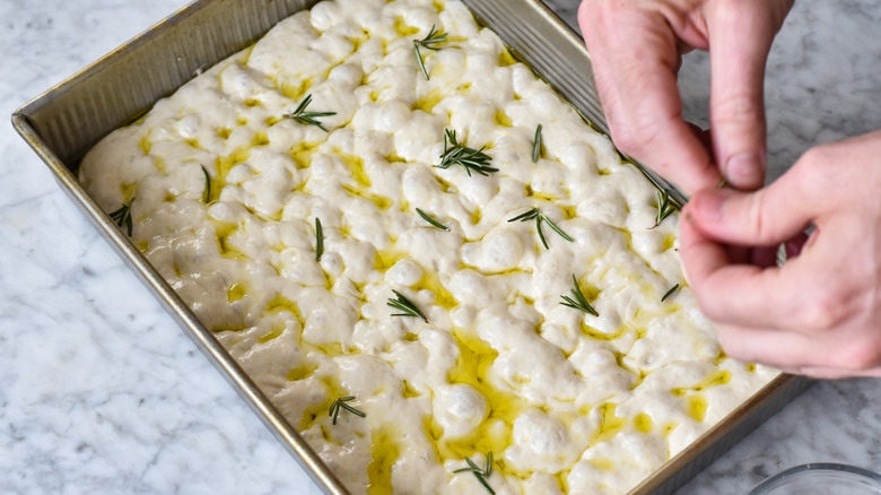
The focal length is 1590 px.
### what is distance of the rosemary sprig near 538,225 to the camera
1) 744 mm
2) 1138 mm
3) 487 mm
1)

